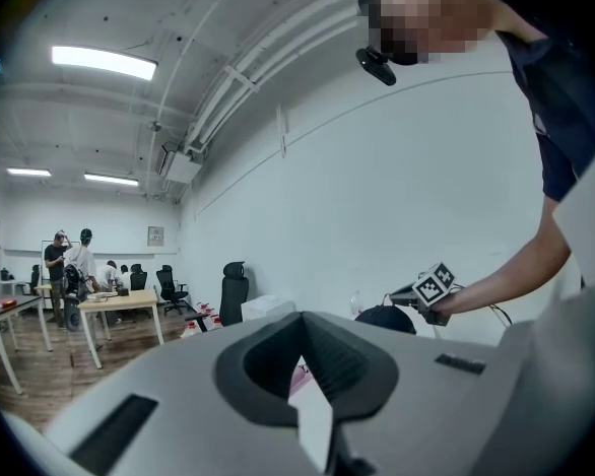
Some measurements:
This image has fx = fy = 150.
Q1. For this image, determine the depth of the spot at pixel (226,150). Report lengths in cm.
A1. 206.7 cm.

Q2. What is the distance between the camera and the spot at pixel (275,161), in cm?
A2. 133.2 cm.

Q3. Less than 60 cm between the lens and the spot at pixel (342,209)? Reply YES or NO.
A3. NO.

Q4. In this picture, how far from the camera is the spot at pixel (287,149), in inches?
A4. 48.9 in.

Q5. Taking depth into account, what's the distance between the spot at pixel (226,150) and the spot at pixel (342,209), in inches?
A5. 84.3 in.

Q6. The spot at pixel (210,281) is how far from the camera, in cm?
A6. 229.0 cm.

